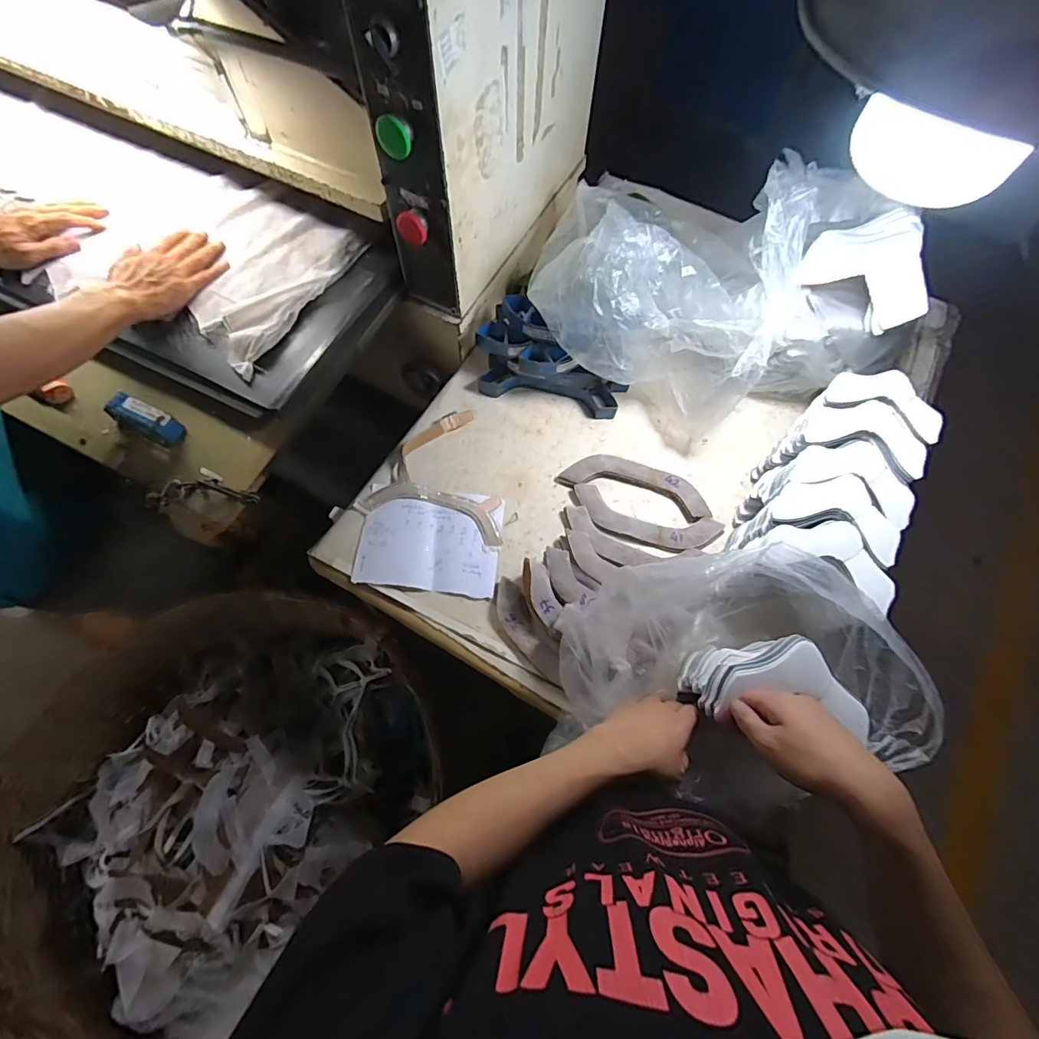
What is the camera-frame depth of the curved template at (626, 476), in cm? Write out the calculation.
Opposite edges: (560, 473), (711, 517)
Actual span across the view ≈ 24.4 cm
Apparent span = √((711 − 560)² + (517 − 473)²) = 157 px
Focal length ≈ 480 px
Depth = focal length × actual span / apparent span = 480 × 24.4 / 157 = 74.6 cm
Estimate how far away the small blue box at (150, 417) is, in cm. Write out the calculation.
Opposite edges: (105, 404), (184, 439)
Actual span across the view ≈ 11.3 cm
Apparent span = √((184 − 105)² + (439 − 404)²) = 86 px
Depth = focal length × actual span / apparent span = 480 × 11.3 / 86 = 63.1 cm
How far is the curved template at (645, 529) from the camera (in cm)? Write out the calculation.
Opposite edges: (573, 497), (718, 538)
Actual span across the view ≈ 22.5 cm
Apparent span = √((718 − 573)² + (538 − 497)²) = 151 px
Depth = focal length × actual span / apparent span = 480 × 22.5 / 151 = 71.5 cm
